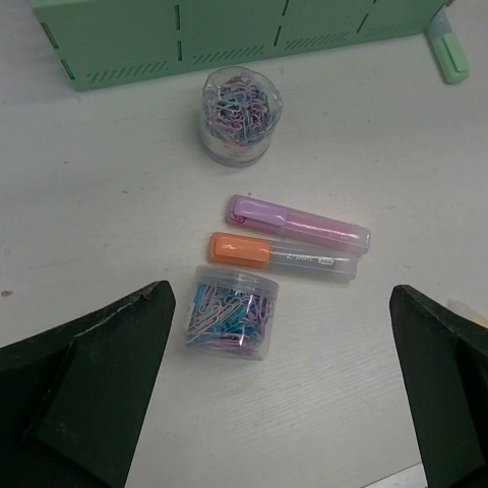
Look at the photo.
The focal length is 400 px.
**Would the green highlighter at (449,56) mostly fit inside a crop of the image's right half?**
yes

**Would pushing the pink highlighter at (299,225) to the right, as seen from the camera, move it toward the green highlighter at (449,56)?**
yes

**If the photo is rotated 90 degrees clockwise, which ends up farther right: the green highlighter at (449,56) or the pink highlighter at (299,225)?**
the green highlighter

